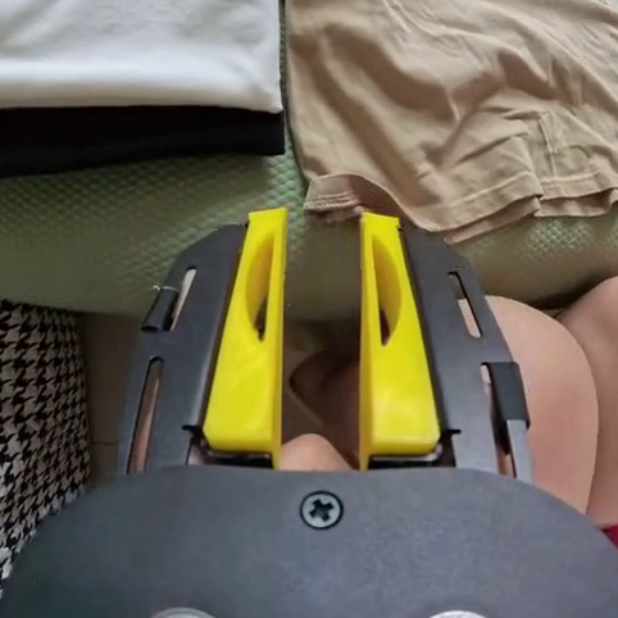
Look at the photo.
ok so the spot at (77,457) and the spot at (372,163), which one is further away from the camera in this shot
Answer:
the spot at (77,457)
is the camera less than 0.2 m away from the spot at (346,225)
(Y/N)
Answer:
N
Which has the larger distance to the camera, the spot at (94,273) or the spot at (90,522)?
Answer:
the spot at (94,273)
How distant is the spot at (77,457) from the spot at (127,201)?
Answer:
0.639 m
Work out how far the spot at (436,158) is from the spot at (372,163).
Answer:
0.060 m
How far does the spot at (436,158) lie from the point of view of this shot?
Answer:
0.278 m
